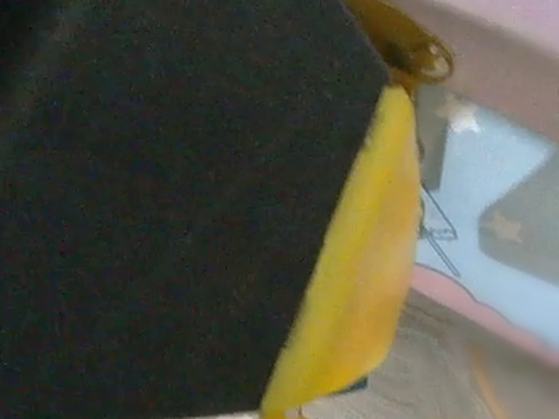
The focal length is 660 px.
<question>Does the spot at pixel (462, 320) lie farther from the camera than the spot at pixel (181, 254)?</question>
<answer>yes</answer>
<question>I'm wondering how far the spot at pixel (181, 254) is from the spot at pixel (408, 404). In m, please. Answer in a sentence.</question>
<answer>The 3D distance between the spot at pixel (408, 404) and the spot at pixel (181, 254) comes to 0.133 m.</answer>
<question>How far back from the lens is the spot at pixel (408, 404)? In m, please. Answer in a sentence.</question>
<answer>Along the camera's viewing axis, the spot at pixel (408, 404) is 0.169 m out.</answer>
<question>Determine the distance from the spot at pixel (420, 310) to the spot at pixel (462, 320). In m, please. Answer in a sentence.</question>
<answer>Going straight from the spot at pixel (420, 310) to the spot at pixel (462, 320) covers 0.011 m.</answer>
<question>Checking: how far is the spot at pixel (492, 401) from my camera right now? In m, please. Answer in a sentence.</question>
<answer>As far as I can tell, the spot at pixel (492, 401) is 0.166 m from the camera.</answer>
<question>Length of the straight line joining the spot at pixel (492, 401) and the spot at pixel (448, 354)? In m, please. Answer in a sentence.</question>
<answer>The spot at pixel (492, 401) and the spot at pixel (448, 354) sit about 0.016 m from each other.</answer>
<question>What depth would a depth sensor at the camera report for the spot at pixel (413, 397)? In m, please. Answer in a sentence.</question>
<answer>The spot at pixel (413, 397) is at a depth of 0.169 m.</answer>
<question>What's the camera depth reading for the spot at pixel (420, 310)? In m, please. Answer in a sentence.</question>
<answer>From where the picture was taken, the spot at pixel (420, 310) is about 0.174 m away.</answer>
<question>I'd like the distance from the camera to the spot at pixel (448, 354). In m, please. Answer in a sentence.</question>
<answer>From where the picture was taken, the spot at pixel (448, 354) is about 0.170 m away.</answer>
